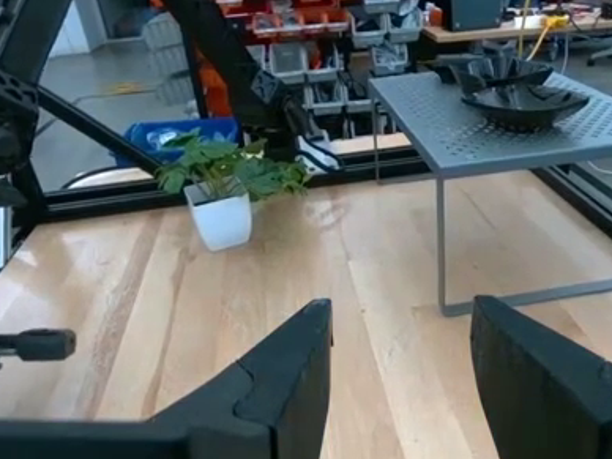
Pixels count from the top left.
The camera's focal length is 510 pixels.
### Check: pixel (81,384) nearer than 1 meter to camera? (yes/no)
yes

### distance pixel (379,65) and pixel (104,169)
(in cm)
Estimated: 167.7 centimeters.

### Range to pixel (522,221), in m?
Roughly 0.614 meters from the viewpoint.

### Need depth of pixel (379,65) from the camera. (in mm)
About 2282 millimeters.

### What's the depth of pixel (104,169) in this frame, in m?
It's roughly 0.883 meters from the lens.

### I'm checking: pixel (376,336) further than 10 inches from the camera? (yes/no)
yes

